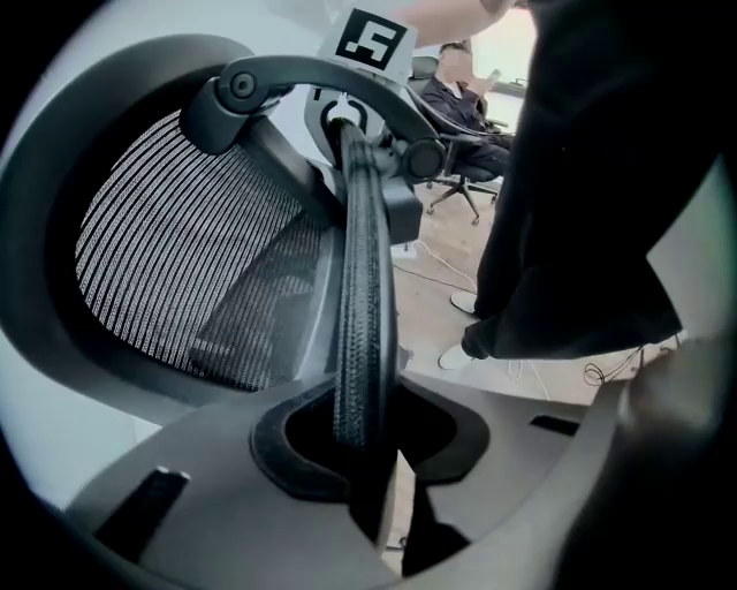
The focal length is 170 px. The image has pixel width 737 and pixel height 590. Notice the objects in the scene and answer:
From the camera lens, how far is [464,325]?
3.166ft

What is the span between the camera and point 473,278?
1.073 m
